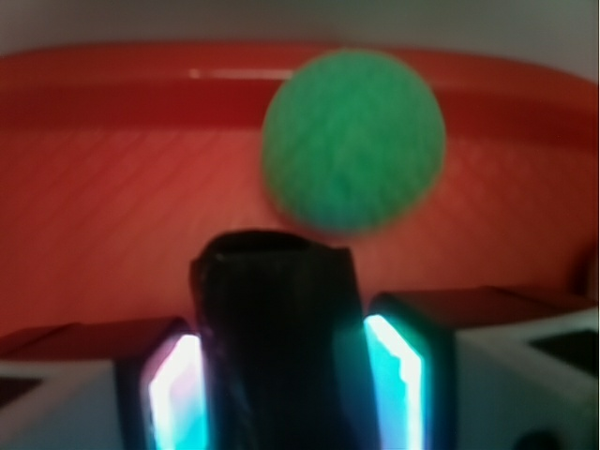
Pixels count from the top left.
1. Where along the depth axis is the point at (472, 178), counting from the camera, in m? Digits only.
0.091
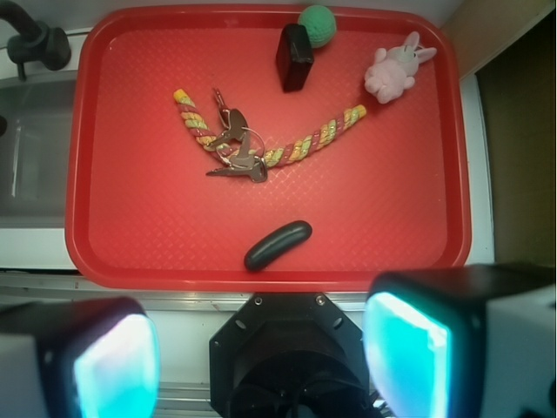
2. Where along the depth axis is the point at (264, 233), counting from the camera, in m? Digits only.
0.290
